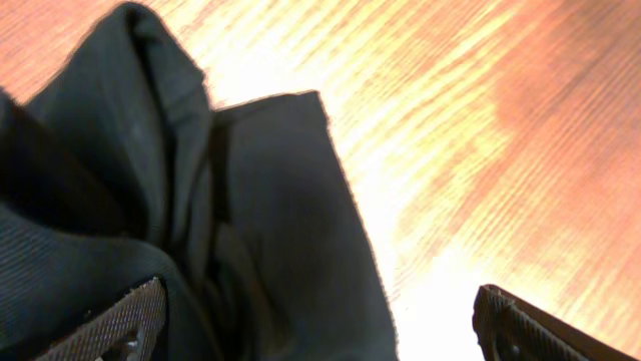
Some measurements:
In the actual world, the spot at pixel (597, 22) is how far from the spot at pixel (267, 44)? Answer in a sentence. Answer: Going straight from the spot at pixel (597, 22) to the spot at pixel (267, 44) covers 8.7 inches.
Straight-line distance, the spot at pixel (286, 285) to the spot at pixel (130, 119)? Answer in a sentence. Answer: A string stretched from the spot at pixel (286, 285) to the spot at pixel (130, 119) would measure 4.4 inches.
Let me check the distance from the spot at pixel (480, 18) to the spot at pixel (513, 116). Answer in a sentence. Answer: The Euclidean distance from the spot at pixel (480, 18) to the spot at pixel (513, 116) measures 2.7 inches.
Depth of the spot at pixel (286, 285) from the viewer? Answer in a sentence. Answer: From where the picture was taken, the spot at pixel (286, 285) is about 6.9 inches away.
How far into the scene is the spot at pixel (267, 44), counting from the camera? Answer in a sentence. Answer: The camera sees the spot at pixel (267, 44) at a depth of 7.6 inches.
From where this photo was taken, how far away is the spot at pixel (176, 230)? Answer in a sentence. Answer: The spot at pixel (176, 230) is at a depth of 6.1 inches.
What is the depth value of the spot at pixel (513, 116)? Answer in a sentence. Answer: The distance from the camera to the spot at pixel (513, 116) is 8.1 inches.
